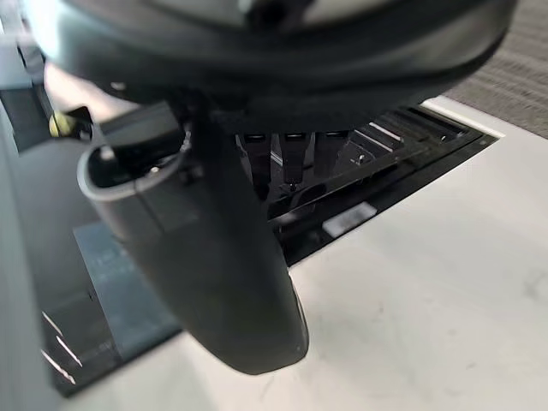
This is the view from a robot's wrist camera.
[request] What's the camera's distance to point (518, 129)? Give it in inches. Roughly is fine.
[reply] 17
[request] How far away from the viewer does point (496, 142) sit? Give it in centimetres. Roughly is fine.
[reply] 38
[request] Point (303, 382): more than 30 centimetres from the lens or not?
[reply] no
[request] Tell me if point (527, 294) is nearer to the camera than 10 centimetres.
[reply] no
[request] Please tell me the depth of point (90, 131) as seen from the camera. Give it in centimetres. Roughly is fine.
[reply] 25
